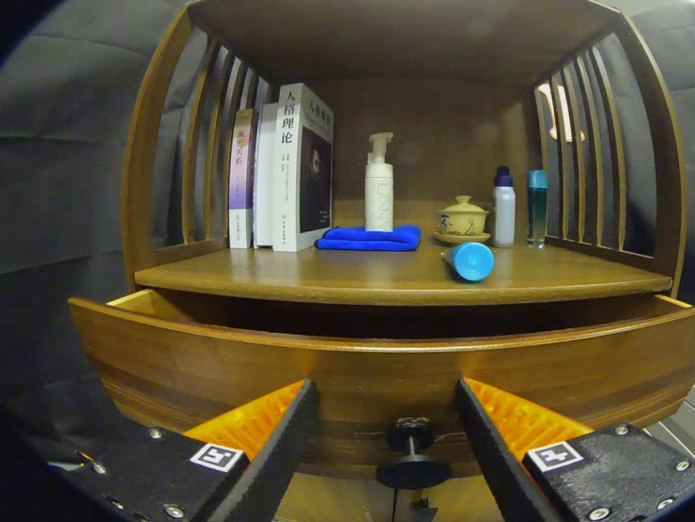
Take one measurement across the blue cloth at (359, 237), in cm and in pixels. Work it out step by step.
Physical size: about 13.1 cm
Opposite edges: (321, 237), (420, 237)
Size in pixels = 420 - 321 = 99 px
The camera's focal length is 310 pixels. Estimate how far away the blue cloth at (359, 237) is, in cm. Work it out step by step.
Distance from the camera = focal length * physical size / size in pixels = 310 * 13.1 / 99 = 41.0 cm
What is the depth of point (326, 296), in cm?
20.7
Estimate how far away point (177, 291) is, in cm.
24.9
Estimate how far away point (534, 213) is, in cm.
45.2
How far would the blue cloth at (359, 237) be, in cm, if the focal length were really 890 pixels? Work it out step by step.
Distance from the camera = focal length * physical size / size in pixels = 890 * 13.1 / 99 = 117.8 cm
